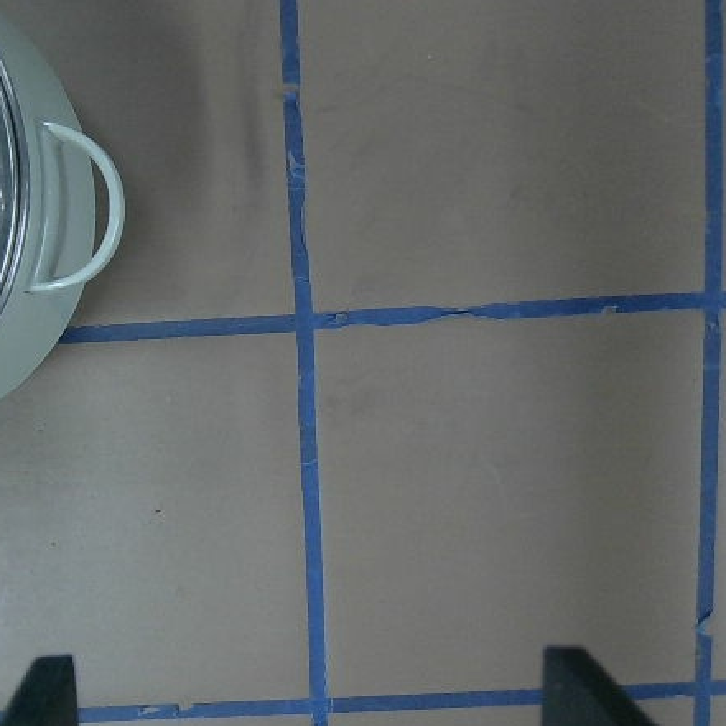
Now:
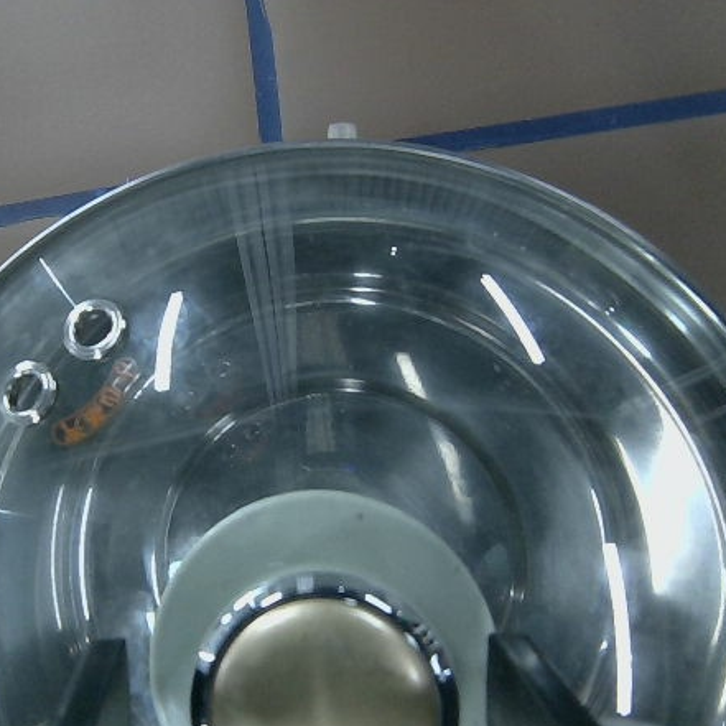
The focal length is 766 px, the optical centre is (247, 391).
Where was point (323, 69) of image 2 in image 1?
out of view
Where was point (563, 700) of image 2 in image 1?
on the gripper
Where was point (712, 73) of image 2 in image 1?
out of view
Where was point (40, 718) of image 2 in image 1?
out of view
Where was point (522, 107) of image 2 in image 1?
out of view
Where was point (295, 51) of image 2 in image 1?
out of view
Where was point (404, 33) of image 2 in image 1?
out of view
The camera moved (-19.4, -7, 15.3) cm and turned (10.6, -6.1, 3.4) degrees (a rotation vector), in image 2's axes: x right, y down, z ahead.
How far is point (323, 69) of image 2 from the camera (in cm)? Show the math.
Match in image 1: out of view, so can't triangulate
Estimated depth ≈ 33.1 cm
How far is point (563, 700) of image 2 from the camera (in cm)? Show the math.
Match in image 1: it moves with the camera, so can't triangulate
Estimated depth ≈ 12.3 cm
